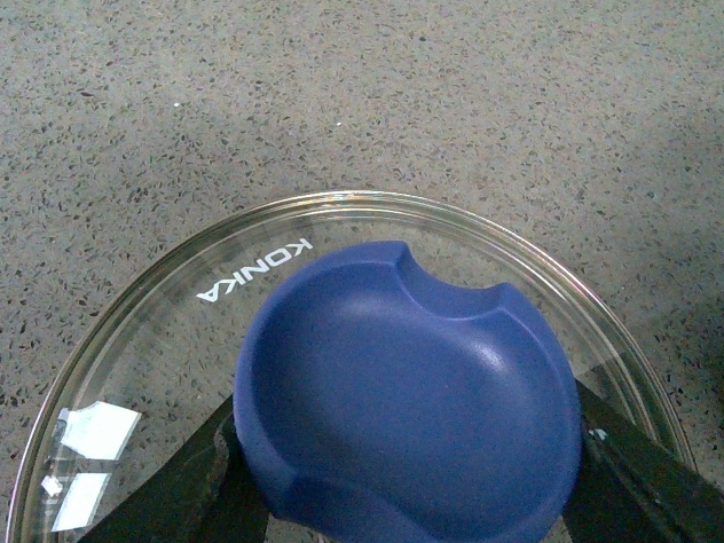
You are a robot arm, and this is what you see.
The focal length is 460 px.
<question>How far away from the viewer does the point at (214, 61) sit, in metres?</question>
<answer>0.200 meters</answer>
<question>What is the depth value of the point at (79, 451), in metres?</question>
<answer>0.117 meters</answer>
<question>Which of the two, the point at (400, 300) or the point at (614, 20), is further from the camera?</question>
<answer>the point at (614, 20)</answer>
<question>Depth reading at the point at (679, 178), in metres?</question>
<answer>0.190 meters</answer>
